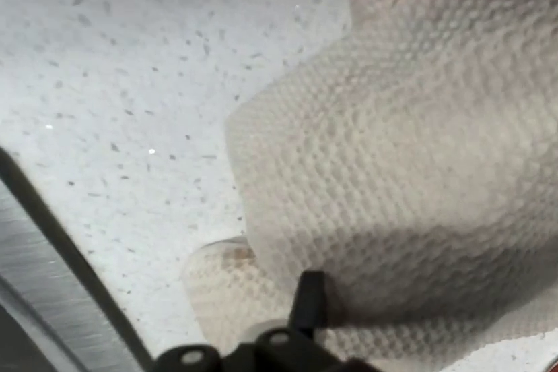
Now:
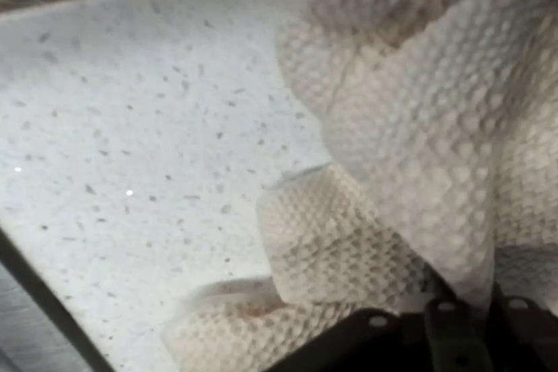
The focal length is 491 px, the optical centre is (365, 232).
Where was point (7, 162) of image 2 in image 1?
[40, 119]
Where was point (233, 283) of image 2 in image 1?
[239, 238]
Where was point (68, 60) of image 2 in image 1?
[99, 23]
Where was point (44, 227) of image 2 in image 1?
[71, 183]
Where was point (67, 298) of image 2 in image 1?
[90, 253]
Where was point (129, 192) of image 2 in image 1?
[151, 150]
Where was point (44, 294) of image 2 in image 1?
[69, 248]
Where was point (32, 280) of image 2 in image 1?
[58, 234]
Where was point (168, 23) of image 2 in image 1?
out of view
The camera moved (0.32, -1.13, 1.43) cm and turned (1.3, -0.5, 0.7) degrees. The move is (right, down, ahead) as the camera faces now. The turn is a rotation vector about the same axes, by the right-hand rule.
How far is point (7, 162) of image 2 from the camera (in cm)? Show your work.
In image 1: (40, 119)
Lens distortion: small
With the camera's turn undone = (40, 119) rotated by (-1.3, 0.5, -0.7) degrees = (46, 135)
Parallax in x = 46 − 7 = 39 px
Pixels from centre = 46 − 365 = -319 px
Depth = (focal length × move right − pixels from centre × move ahead) / parallax = (491 × 0.32 − (-319) × 1.43) / 39 = (157.12 − (-456.17)) / 39 = 613.29 / 39 = 15.7 cm
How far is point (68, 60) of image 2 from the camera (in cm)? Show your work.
In image 1: (99, 23)
Lens distortion: small
With the camera's turn undone = (99, 23) rotated by (-1.3, 0.5, -0.7) degrees = (105, 40)
Parallax in x = 105 − 68 = 37 px
Pixels from centre = 105 − 365 = -260 px
Depth = (focal length × move right − pixels from centre × move ahead) / parallax = (491 × 0.32 − (-260) × 1.43) / 37 = (157.12 − (-371.8)) / 37 = 528.92 / 37 = 14.3 cm
